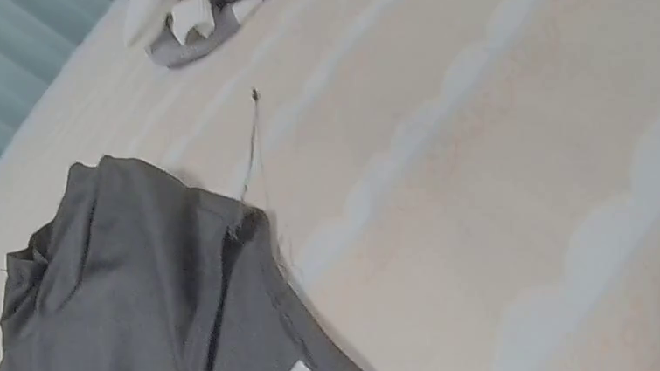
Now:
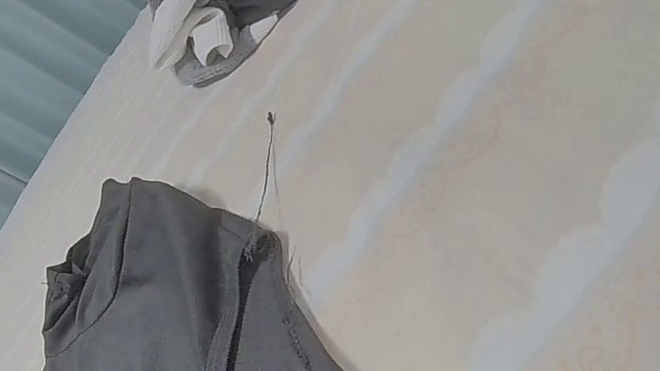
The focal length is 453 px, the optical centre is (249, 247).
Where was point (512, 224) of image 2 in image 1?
[535, 194]
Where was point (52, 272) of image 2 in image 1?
[12, 259]
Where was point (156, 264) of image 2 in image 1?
[126, 248]
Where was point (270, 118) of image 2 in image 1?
[254, 95]
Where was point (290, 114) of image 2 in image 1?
[277, 91]
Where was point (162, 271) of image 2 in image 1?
[133, 254]
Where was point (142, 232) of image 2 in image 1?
[112, 213]
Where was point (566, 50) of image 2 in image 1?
[580, 22]
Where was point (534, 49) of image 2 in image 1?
[546, 21]
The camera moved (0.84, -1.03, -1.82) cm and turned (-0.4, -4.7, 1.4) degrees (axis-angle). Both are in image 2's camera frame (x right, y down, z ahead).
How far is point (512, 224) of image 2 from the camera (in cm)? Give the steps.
Match in image 1: (535, 194)
Lens distortion: too large to triangulate
Depth by eye ≈ 12.1 cm
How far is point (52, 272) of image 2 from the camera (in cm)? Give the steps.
Match in image 1: (12, 259)
Lens distortion: too large to triangulate
Depth by eye ≈ 37.6 cm
